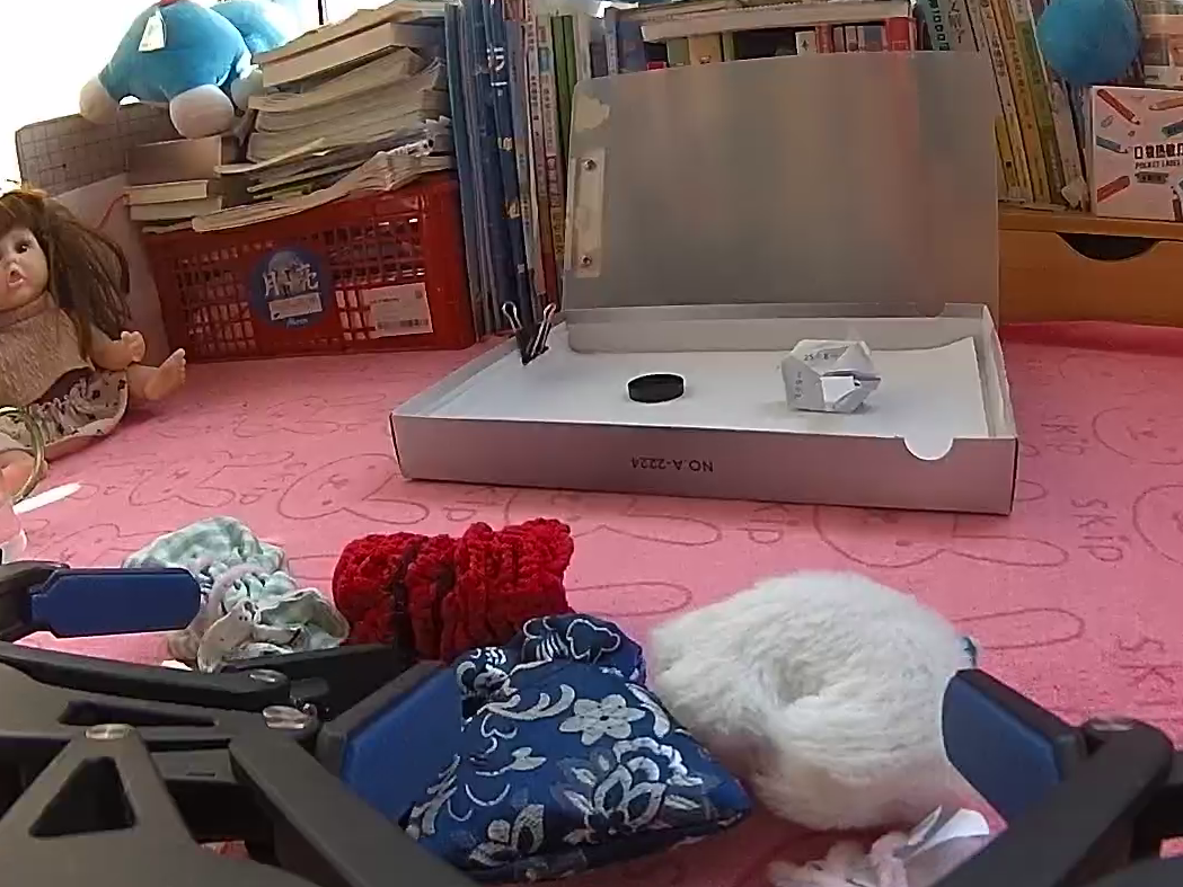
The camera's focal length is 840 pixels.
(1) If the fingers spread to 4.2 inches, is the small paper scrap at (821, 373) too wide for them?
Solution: no
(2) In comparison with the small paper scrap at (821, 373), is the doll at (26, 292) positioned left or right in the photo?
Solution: left
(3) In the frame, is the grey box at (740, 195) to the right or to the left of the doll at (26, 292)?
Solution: right
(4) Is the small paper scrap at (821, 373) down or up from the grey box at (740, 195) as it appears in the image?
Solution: down
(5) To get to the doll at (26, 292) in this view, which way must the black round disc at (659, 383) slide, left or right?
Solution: left
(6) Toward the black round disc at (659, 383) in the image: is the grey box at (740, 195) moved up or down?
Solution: down
